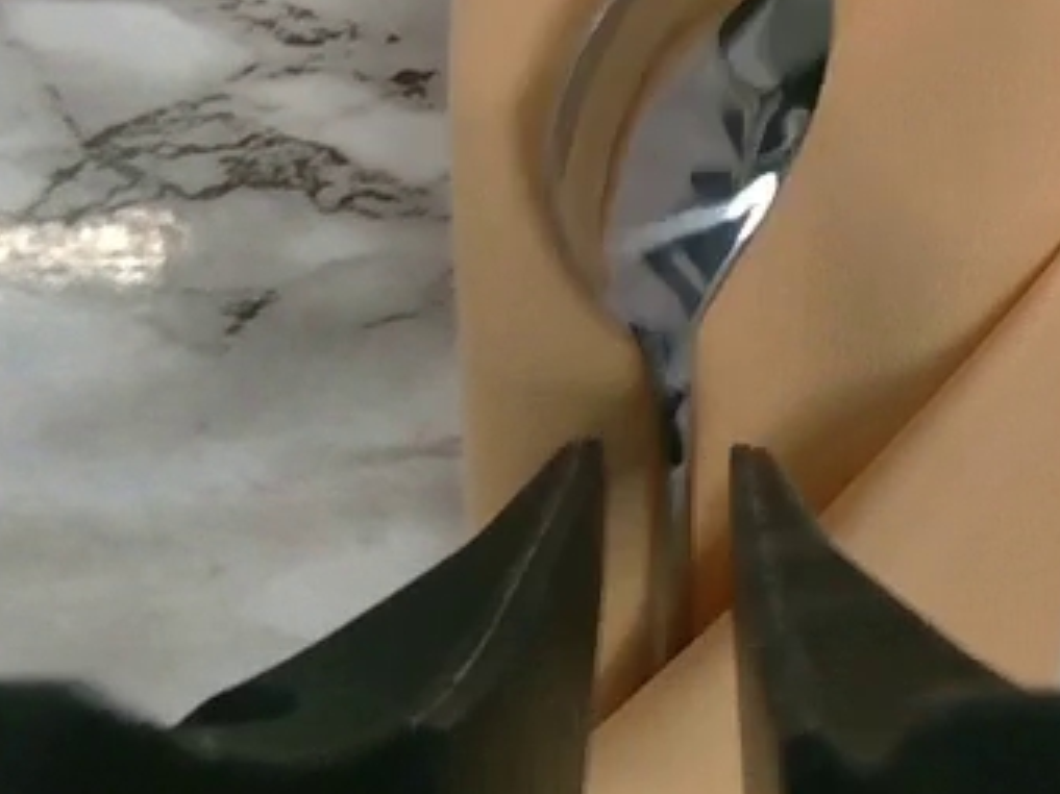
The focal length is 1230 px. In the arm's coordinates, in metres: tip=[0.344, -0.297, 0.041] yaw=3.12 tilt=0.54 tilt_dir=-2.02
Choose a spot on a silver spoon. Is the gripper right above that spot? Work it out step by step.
Silver spoon: at (692, 82)
Going straight down, the gripper lands at: (647, 450)
Gap right in the picture ≈ 0.005 m
Gap up in the picture ≈ 0.048 m
Picture right, in the arm's axes = (cos(yaw), sin(yaw)) = (cos(3.12), sin(3.12)) = (-1.000, 0.022)
Picture up, in the arm's axes = (-sin(yaw), cos(yaw)) = (-0.022, -1.000)
Move = gap right · picture right + gap up · picture up = 0.005 · (-1.000, 0.022) + 0.048 · (-0.022, -1.000) = (-0.006, -0.048) m
Goal = tip + move = (0.344, -0.297) + (-0.006, -0.048) = (0.338, -0.345) m
Length of the move = √((-0.006)² + (-0.048)²) = 0.048 m
Lined up (within 0.02 m)? 0.048 ≥ 0.02, so no
